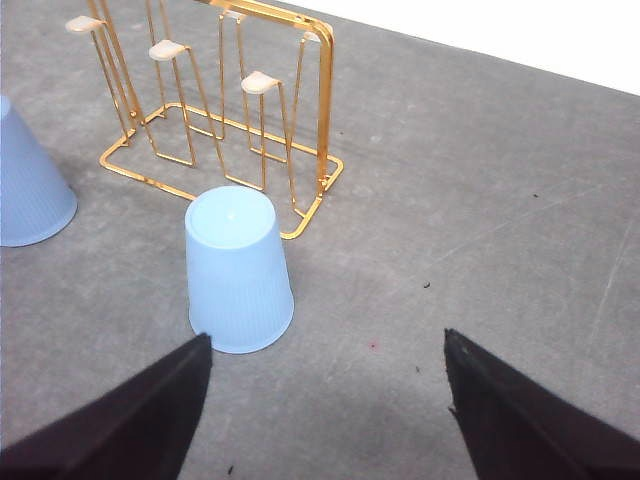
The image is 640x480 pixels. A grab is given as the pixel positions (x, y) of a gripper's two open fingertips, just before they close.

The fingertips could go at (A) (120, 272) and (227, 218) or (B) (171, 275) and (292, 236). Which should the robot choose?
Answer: B

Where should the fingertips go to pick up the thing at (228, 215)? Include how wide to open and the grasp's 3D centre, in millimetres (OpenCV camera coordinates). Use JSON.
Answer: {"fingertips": [[170, 265], [296, 247]], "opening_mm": 84, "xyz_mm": [-63, 12, 305]}

